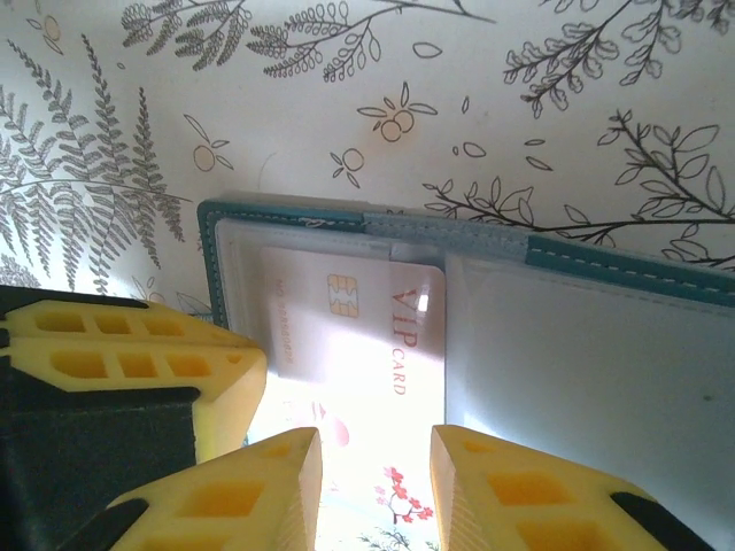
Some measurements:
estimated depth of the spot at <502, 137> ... 0.095 m.
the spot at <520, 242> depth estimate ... 0.098 m.
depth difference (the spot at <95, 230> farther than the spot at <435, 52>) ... 0.080 m.
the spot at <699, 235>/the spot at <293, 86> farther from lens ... The spot at <293, 86>.
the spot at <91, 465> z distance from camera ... 0.085 m.
